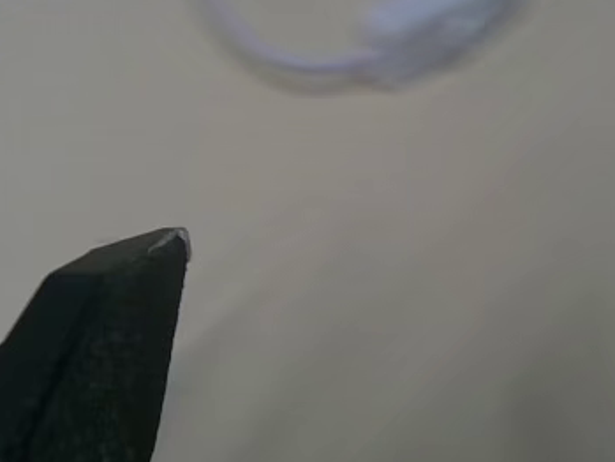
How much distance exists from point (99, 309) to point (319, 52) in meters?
0.151

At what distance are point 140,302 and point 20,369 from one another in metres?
0.019

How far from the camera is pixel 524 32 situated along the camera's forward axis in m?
0.208

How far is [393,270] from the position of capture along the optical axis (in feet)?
0.521

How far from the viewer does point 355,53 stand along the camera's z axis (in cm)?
20.8

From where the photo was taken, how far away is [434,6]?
20.5 cm

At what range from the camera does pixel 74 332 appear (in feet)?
0.232

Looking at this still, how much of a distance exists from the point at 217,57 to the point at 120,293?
14.5 centimetres

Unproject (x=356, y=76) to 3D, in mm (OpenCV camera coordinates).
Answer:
(15, -46, 203)

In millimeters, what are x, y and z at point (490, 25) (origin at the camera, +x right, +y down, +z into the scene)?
(58, -65, 211)

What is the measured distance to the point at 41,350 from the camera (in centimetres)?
6.9

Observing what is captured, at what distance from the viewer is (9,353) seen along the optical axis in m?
0.069

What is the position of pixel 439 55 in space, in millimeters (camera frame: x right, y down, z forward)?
(40, -53, 205)

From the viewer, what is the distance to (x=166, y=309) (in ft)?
0.313

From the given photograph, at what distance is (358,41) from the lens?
212 millimetres
